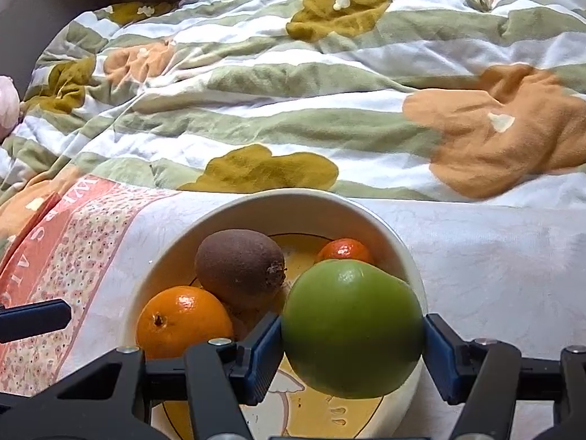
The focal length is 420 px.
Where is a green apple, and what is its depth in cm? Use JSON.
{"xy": [352, 327], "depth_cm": 11.6}
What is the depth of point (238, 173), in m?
0.644
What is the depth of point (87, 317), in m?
0.309
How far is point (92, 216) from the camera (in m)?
0.388
